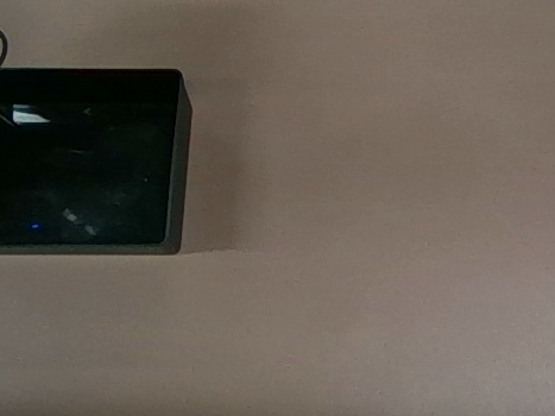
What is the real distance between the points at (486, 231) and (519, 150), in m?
0.130
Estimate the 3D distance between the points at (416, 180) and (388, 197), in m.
0.048
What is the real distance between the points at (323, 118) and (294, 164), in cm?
8.2
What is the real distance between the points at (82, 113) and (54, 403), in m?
0.400
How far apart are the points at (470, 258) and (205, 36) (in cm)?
51.6
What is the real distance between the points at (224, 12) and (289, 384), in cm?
55.8
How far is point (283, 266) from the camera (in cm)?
105.9
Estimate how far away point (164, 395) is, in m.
1.004
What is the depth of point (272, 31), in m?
1.175
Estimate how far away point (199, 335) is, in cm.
102.8
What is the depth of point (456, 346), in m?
1.025
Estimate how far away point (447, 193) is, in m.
1.091
